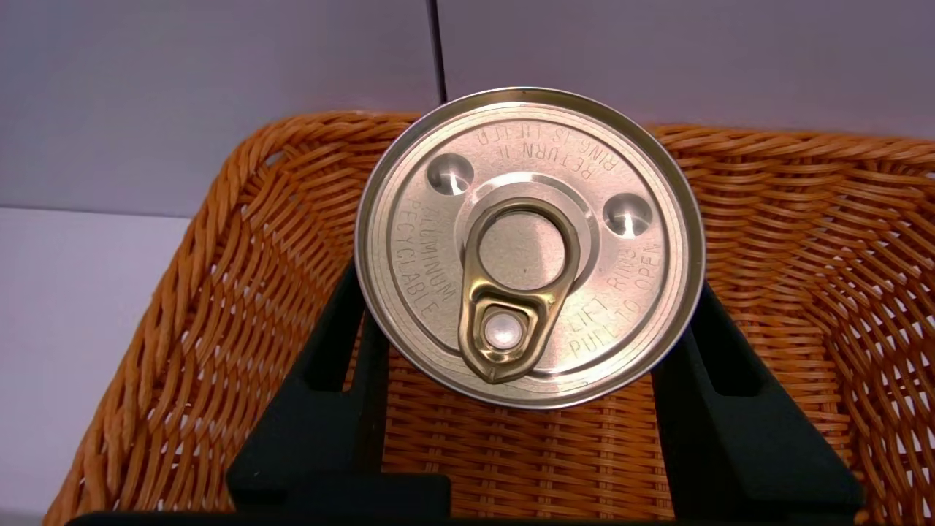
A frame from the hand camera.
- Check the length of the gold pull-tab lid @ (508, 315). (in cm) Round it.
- approx. 3 cm
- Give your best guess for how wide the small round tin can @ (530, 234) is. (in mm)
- approx. 70 mm
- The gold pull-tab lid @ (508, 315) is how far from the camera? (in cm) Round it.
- approx. 9 cm
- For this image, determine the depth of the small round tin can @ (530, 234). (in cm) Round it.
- approx. 9 cm
